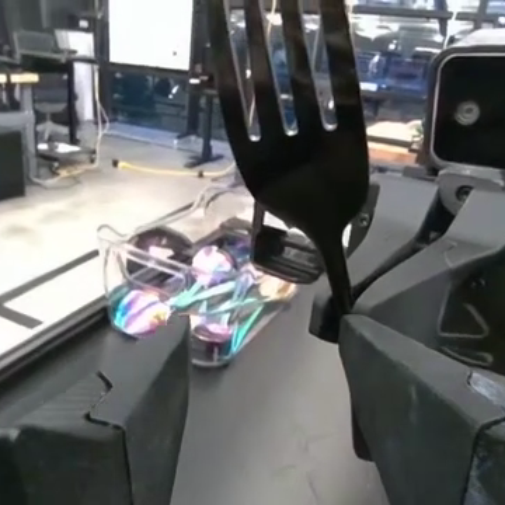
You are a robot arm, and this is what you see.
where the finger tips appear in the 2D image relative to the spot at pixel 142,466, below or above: above
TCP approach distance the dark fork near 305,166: 1.1 centimetres
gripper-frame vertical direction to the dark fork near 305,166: up
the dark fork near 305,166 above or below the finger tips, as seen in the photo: above
